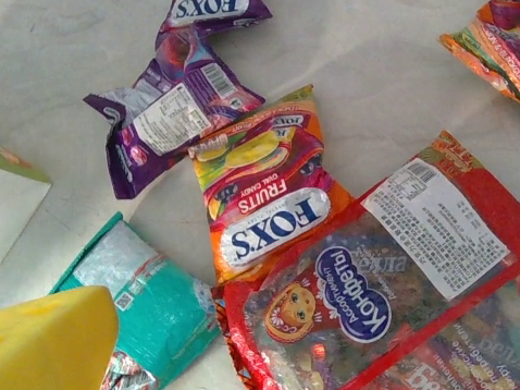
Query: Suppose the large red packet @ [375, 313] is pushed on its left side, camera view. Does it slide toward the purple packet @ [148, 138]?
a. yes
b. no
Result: b
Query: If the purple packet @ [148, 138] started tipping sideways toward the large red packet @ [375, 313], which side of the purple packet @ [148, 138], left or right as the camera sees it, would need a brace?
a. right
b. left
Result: a
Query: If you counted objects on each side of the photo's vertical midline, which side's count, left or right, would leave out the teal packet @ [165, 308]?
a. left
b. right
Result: b
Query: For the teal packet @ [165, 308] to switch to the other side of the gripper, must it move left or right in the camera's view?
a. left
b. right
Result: b
